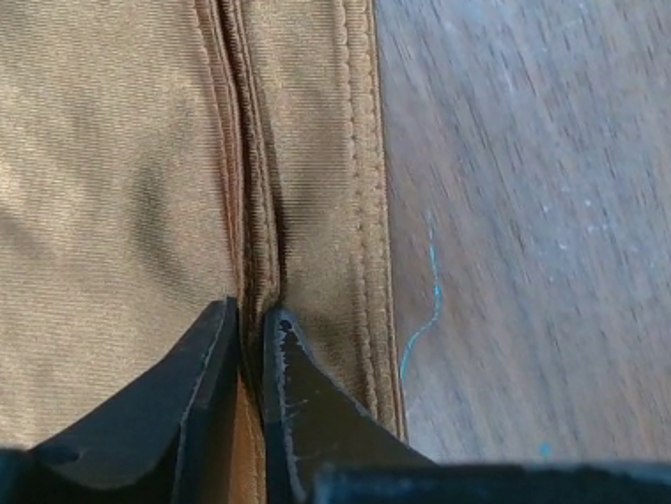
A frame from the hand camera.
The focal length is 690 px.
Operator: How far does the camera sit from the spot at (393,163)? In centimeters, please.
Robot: about 14.2 centimetres
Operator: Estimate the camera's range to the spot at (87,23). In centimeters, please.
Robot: about 13.5 centimetres
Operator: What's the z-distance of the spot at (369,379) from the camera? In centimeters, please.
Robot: about 15.5 centimetres
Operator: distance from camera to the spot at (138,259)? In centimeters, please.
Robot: about 14.9 centimetres
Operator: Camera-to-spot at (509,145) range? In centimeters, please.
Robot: about 14.1 centimetres
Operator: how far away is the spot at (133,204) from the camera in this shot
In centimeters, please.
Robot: about 14.6 centimetres
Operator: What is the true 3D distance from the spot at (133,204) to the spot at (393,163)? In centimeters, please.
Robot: about 5.6 centimetres
